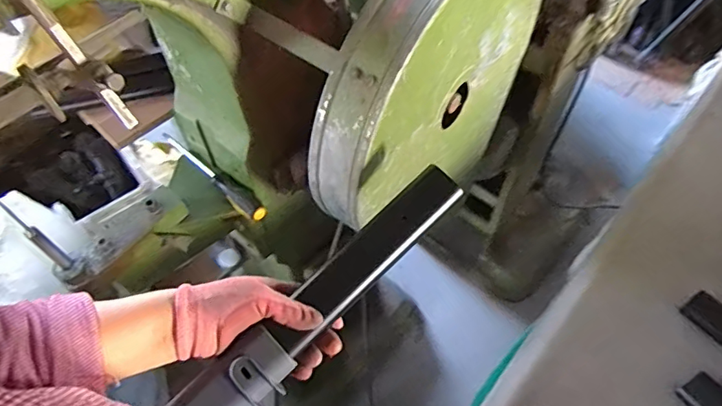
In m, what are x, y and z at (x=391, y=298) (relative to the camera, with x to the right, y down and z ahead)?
(0.085, 0.268, 1.438)

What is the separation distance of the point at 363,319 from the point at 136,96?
78.5cm

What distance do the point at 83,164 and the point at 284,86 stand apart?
3.862 ft

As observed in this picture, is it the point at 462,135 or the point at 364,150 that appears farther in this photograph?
the point at 462,135

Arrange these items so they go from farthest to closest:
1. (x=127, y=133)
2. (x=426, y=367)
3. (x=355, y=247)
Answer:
1. (x=426, y=367)
2. (x=127, y=133)
3. (x=355, y=247)

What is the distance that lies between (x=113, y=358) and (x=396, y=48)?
375 millimetres

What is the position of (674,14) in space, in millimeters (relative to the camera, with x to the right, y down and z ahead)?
(1243, -748, 2027)

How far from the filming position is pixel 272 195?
0.798 metres

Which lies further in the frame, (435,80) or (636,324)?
(636,324)

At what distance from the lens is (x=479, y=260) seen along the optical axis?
1.550 m

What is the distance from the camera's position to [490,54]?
0.684 meters

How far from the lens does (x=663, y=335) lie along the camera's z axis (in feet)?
2.236

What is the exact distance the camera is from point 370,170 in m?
0.553

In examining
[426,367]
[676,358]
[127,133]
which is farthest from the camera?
[426,367]

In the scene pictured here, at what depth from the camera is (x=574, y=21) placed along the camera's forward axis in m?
0.883

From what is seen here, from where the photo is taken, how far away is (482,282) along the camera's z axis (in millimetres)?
1553

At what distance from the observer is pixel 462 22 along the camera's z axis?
54.7 centimetres

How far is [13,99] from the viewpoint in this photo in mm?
414

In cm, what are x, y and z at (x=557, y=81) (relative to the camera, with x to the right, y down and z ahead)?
(39.7, -24.5, 103.3)

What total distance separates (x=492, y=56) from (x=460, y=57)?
117mm

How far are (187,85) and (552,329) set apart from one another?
0.635 meters

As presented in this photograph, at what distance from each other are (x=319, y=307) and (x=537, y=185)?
1234 mm
